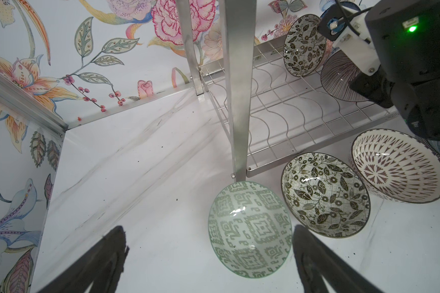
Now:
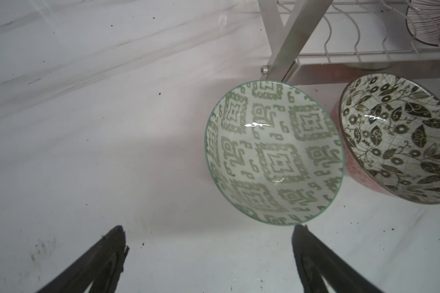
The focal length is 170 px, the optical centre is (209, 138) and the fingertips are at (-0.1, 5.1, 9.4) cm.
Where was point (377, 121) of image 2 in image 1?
[318, 177]
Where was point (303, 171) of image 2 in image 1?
[276, 231]
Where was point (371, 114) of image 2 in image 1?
[312, 174]
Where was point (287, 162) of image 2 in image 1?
[266, 226]
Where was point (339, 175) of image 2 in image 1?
[290, 233]
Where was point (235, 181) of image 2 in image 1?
[236, 251]
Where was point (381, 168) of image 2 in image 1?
[330, 211]
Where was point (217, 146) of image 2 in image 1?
[219, 231]
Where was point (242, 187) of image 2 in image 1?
[241, 253]
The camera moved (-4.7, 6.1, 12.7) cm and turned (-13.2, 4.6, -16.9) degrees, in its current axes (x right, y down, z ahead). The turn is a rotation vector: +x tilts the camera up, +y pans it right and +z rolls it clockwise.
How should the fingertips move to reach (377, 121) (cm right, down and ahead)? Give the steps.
Match in image 1: (318, 177)
Lens distortion: small
Corrected for the turn = (318, 177) rotated by (13.2, -4.6, 16.9) degrees = (287, 162)
Parallax in x = 287 - 377 = -90 px
Pixels from centre = 287 - 209 = 78 px
Depth = (focal length * move right - pixels from centre * move ahead) / parallax = (170 * (-4.7) - 78 * 12.7) / (-90) = (-799 - 990.6) / (-90) = -1789.6 / (-90) = 19.9 cm
Right of the camera = (x - centre x) * depth / focal length = (377 - 209) * 19.9 / 170 = 19.7 cm
Down from the camera = (y - centre y) * depth / focal length = (121 - 138) * 19.9 / 170 = -2.0 cm
Offset = (right, down, depth) - fingertips = (19.7, -2.0, 19.9) - (-0.1, 5.1, 9.4) = (19.8, -7.1, 10.5) cm
Is that point where the fingertips would close? no
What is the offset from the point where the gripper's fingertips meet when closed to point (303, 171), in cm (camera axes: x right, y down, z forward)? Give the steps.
Match in image 1: (276, 231)
Lens distortion: small
Corrected for the turn = (276, 231) rotated by (13.2, -4.6, 16.9) degrees = (234, 195)
Parallax in x = 234 - 303 = -69 px
Pixels from centre = 234 - 209 = 25 px
Depth = (focal length * move right - pixels from centre * move ahead) / parallax = (170 * (-4.7) - 25 * 12.7) / (-69) = (-799 - 317.5) / (-69) = -1116.5 / (-69) = 16.2 cm
Right of the camera ≈ 9.0 cm
Down from the camera ≈ 2.9 cm
Offset = (right, down, depth) - fingertips = (9.0, 2.9, 16.2) - (-0.1, 5.1, 9.4) = (9.1, -2.2, 6.8) cm
Is that point where the fingertips would close? no
